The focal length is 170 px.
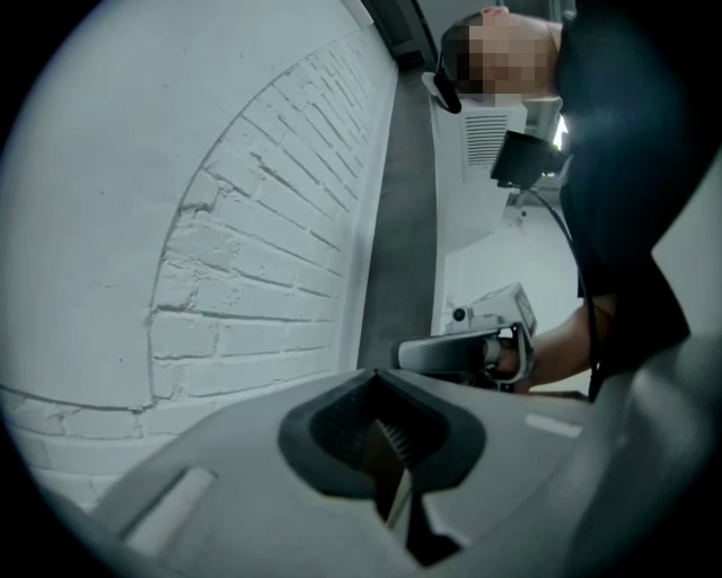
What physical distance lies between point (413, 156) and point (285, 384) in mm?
788

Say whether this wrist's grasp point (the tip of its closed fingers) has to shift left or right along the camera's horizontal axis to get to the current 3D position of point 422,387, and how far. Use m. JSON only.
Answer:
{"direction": "right", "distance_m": 0.022}

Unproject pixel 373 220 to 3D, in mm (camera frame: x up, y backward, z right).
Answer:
(211, -524, 29)

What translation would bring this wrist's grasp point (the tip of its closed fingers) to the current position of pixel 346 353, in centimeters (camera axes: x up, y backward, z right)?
(-13.4, -34.2, -5.7)

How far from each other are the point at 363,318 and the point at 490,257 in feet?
10.15

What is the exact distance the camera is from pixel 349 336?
17.98 inches

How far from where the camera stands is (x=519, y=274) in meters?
2.31

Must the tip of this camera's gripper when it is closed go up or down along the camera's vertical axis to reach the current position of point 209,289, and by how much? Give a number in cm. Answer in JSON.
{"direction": "up", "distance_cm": 5.0}

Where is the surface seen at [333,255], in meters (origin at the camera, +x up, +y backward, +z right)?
(0.073, -0.392, -0.074)

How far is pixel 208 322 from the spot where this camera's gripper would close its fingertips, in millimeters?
225

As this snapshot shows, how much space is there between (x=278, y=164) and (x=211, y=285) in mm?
222

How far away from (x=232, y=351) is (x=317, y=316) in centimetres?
18.5

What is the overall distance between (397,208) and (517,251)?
319.7 centimetres

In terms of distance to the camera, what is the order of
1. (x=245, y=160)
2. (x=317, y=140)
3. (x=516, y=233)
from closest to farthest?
1. (x=245, y=160)
2. (x=317, y=140)
3. (x=516, y=233)

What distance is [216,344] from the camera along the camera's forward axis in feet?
0.61

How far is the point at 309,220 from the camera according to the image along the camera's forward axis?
12.60 inches

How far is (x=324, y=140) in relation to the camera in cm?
31.5

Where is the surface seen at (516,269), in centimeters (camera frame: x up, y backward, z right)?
(29.8, -235.1, 259.5)

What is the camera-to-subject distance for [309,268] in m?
0.33

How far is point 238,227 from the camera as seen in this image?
0.665 ft

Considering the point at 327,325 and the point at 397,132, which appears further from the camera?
the point at 397,132

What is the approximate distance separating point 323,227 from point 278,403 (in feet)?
1.14

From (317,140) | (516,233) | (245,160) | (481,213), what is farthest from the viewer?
(516,233)

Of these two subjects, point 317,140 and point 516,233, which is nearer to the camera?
point 317,140

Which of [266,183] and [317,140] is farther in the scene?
[317,140]

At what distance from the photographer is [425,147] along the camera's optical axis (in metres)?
0.51

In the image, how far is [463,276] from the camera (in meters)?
2.75
